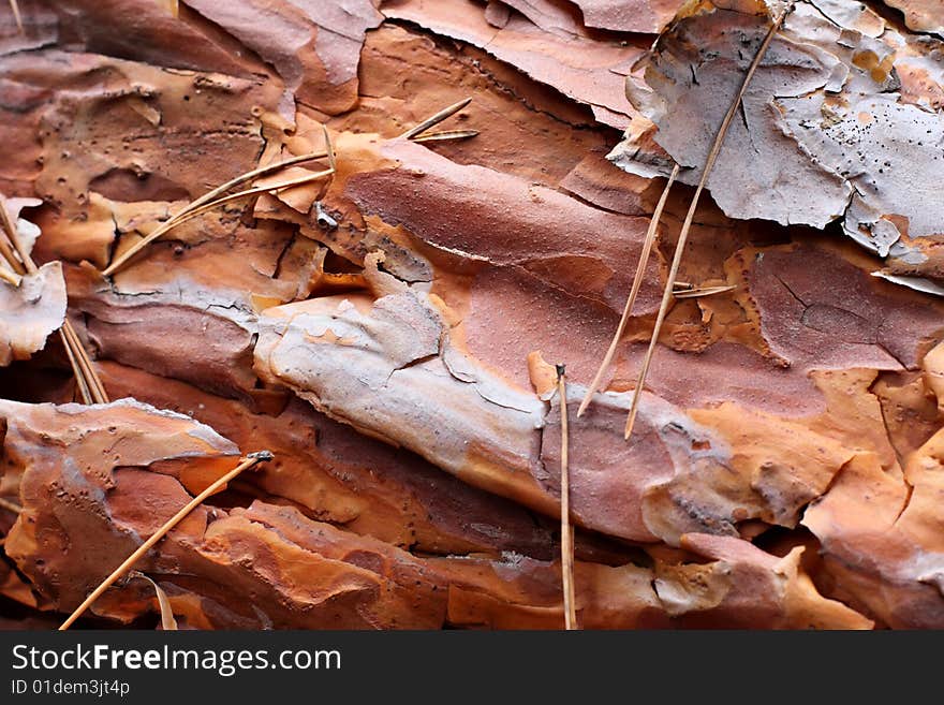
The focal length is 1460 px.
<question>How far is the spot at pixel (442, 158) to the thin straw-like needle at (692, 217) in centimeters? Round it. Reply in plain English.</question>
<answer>The spot at pixel (442, 158) and the thin straw-like needle at (692, 217) sit about 3 cm from each other.</answer>
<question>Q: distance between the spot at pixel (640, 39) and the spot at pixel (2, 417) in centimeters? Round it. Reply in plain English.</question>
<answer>Measured in 3D, the distance from the spot at pixel (640, 39) to the spot at pixel (2, 417) is 10 cm.</answer>
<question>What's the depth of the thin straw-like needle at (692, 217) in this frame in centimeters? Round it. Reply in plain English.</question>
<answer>The thin straw-like needle at (692, 217) is at a depth of 19 cm.</answer>
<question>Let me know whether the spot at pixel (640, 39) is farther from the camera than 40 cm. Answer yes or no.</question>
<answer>no</answer>
